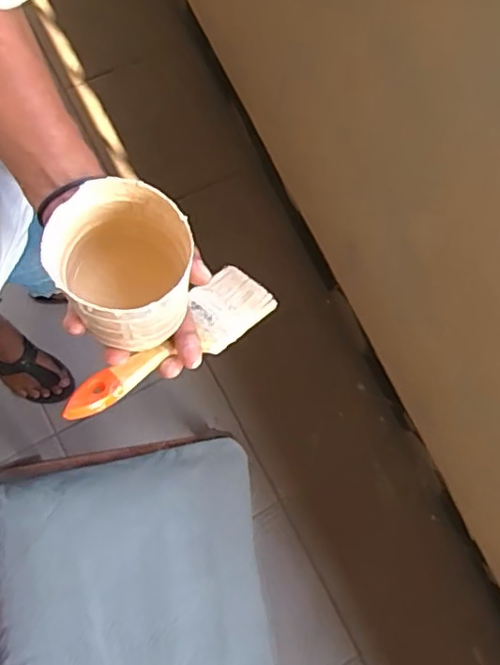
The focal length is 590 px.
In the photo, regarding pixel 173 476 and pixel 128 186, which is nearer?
pixel 128 186

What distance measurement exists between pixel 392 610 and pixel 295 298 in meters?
0.797

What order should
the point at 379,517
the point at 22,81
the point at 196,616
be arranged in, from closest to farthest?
the point at 22,81
the point at 196,616
the point at 379,517

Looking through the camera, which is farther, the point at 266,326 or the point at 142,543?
the point at 266,326

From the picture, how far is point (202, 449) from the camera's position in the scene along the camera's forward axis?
1.010 m

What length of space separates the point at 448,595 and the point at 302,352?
681 mm

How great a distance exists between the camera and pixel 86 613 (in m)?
0.934

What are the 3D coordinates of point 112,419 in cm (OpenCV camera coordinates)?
(-33.5, 21.0, 144.4)

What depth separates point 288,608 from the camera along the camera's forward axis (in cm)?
147.2

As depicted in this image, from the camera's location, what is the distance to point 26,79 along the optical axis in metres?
0.425

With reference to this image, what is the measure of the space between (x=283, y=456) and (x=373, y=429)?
24.4cm

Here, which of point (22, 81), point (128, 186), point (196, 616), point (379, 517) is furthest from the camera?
point (379, 517)

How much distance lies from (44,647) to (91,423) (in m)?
0.582

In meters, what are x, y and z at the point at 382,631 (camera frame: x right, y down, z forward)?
(0.317, 0.721, 1.472)

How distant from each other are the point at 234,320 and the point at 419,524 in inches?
46.16

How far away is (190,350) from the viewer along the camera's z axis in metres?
0.476

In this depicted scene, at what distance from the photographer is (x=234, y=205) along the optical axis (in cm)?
157.8

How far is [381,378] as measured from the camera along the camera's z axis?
1.559 metres

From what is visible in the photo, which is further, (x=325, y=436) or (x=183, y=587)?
(x=325, y=436)

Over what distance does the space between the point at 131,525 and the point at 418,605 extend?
0.868 meters

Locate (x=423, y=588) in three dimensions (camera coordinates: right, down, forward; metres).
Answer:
(0.419, 0.620, 1.478)

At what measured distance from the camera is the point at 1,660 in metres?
0.896

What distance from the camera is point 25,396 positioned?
140.2 centimetres
